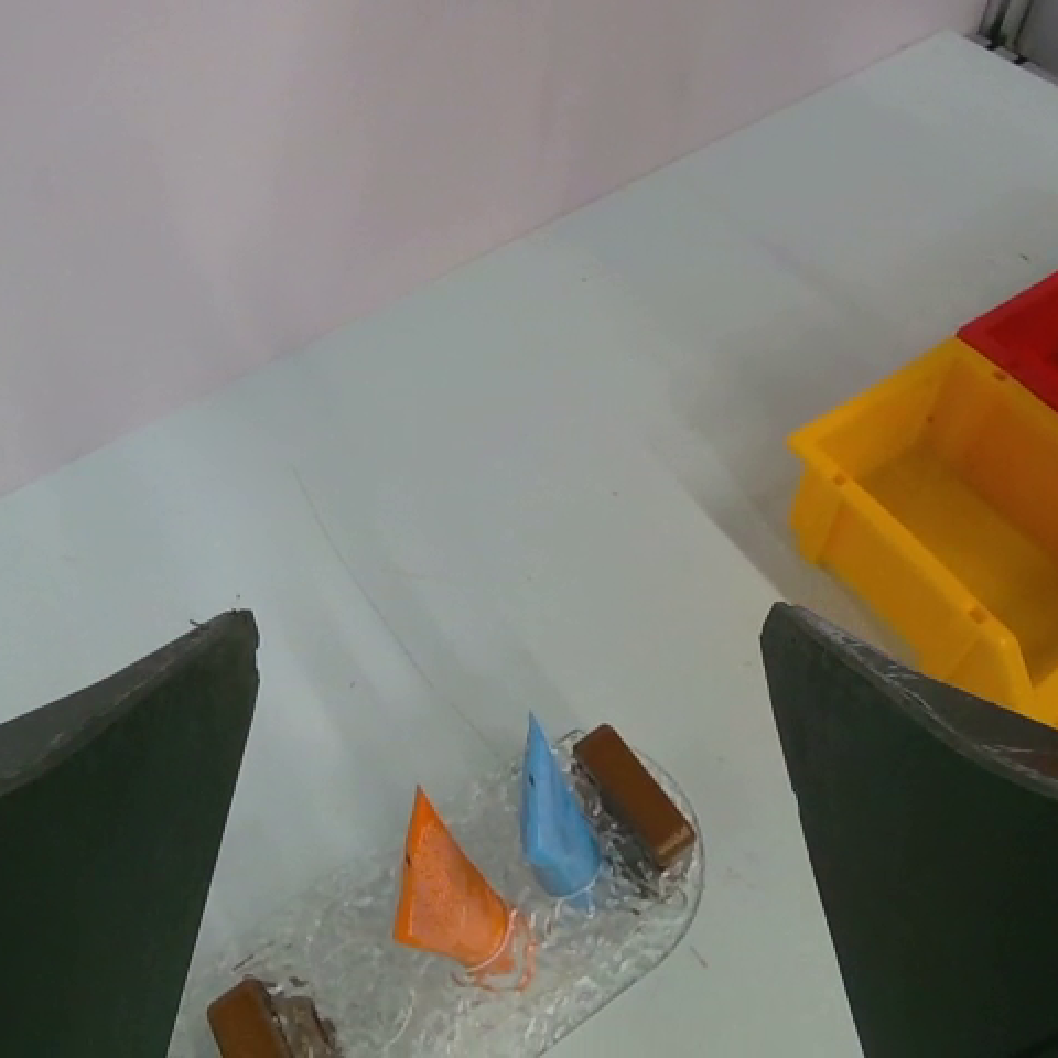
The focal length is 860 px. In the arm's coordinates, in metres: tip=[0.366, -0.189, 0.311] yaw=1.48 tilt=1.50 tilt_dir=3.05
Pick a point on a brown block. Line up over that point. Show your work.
Brown block: at (629, 787)
Where the gripper would land: (598, 943)
Error right in the picture ≈ 0.019 m
Error up in the picture ≈ 0.044 m
Picture right, in the arm's axes = (cos(yaw), sin(yaw)) = (cos(1.48), sin(1.48)) = (0.091, 0.996)
Picture up, in the arm's axes = (-sin(yaw), cos(yaw)) = (-0.996, 0.091)
Move = error right × picture right + error up × picture up = 0.019 × (0.091, 0.996) + 0.044 × (-0.996, 0.091) = (-0.042, 0.023) m
Target = tip + move = (0.366, -0.189) + (-0.042, 0.023) = (0.324, -0.166) m
Distance to move = √((-0.042)² + 0.023²) = 0.048 m
Already lined up (within 0.02 m)? 0.048 ≥ 0.02, so no
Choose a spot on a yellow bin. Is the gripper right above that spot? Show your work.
Yellow bin: at (1034, 567)
Where the gripper would land: (598, 943)
Error right in the picture ≈ 0.247 m
Error up in the picture ≈ 0.178 m
Picture right, in the arm's axes = (cos(yaw), sin(yaw)) = (cos(1.48), sin(1.48)) = (0.091, 0.996)
Picture up, in the arm's axes = (-sin(yaw), cos(yaw)) = (-0.996, 0.091)
Move = error right × picture right + error up × picture up = 0.247 × (0.091, 0.996) + 0.178 × (-0.996, 0.091) = (-0.155, 0.262) m
Target = tip + move = (0.366, -0.189) + (-0.155, 0.262) = (0.211, 0.073) m
Distance to move = √((-0.155)² + 0.262²) = 0.304 m
Lined up (within 0.02 m)? 0.304 ≥ 0.02, so no
